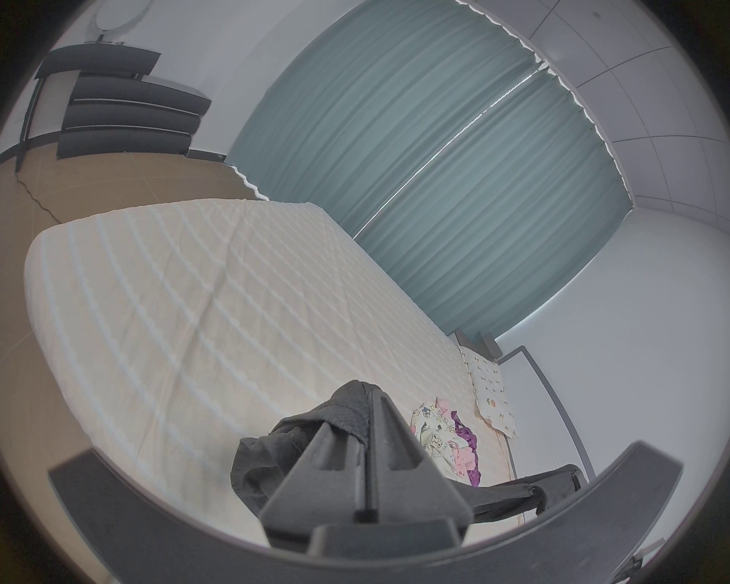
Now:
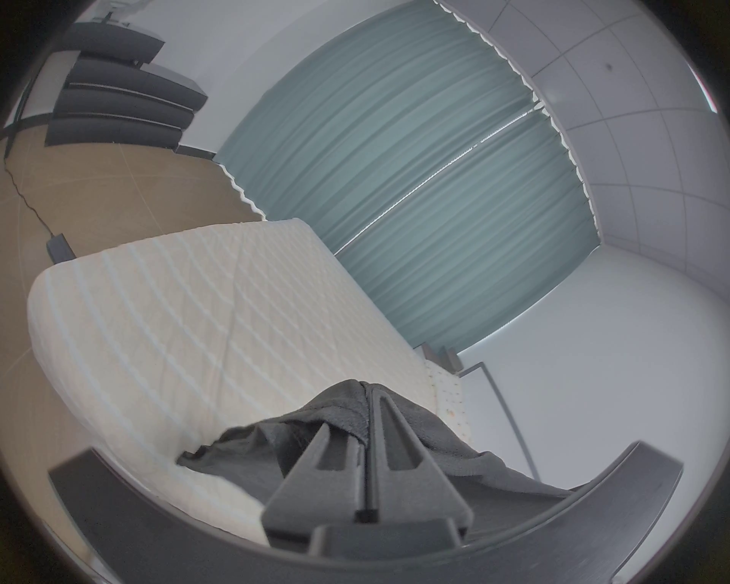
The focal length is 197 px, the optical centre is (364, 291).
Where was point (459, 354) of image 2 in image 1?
[496, 339]
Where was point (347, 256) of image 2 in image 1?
[366, 239]
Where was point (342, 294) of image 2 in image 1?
[360, 272]
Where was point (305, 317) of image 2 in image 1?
[313, 287]
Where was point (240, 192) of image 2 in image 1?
[253, 189]
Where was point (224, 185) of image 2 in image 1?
[237, 184]
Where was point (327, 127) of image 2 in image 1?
[331, 113]
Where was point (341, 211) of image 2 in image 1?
[355, 194]
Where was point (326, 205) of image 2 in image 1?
[339, 190]
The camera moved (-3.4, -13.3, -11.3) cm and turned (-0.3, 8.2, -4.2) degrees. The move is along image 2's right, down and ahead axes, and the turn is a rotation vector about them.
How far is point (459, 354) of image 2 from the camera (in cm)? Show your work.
Match in image 1: (496, 339)
Lens distortion: too large to triangulate
Depth by eye ≈ 203.0 cm
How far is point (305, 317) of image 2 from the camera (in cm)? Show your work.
Match in image 1: (313, 287)
Lens distortion: small
Corrected for the turn = (313, 287) rotated by (0.3, -8.2, 4.2) degrees = (282, 281)
Shift in y = 281 - 317 = -36 px
Pixels from centre = 281 - 291 = -10 px
Depth = (focal length × move down - pixels from centre × move ahead) / shift = (197 × (-13.3) - (-10) × (-11.3)) / (-36) = (-2620.1 - 113) / (-36) = -2733.1 / (-36) = 75.9 cm
